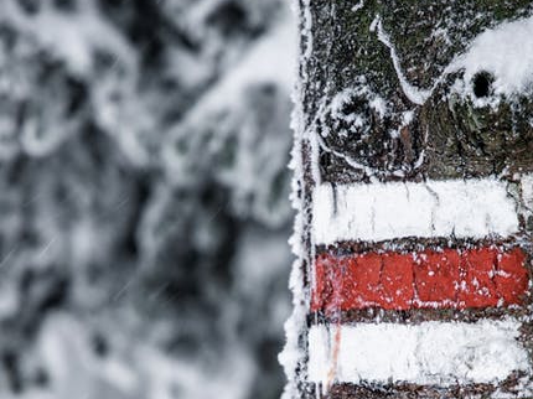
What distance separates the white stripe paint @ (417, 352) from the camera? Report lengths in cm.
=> 66.8
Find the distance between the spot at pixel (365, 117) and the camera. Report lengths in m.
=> 0.682
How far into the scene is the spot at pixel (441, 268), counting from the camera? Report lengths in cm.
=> 66.3
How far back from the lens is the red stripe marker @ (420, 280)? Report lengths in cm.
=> 66.6
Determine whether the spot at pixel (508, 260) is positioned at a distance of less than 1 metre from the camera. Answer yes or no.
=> yes
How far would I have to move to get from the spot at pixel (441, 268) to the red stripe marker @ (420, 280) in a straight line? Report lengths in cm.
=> 1.1
